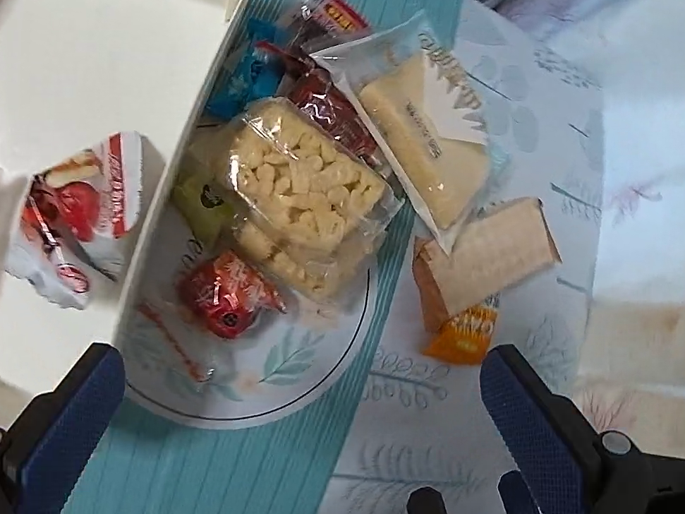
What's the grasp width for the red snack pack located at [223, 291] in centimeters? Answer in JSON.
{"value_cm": 4.4}

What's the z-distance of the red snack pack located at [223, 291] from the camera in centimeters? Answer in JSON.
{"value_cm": 24.1}

